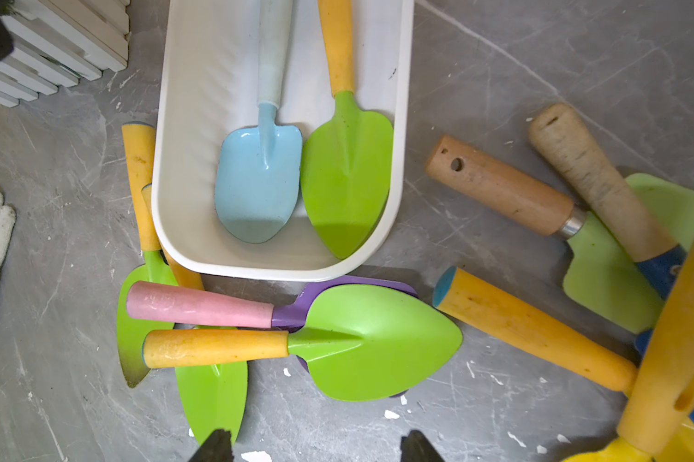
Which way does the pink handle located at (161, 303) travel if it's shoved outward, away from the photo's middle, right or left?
left
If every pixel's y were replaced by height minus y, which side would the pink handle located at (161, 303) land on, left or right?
left
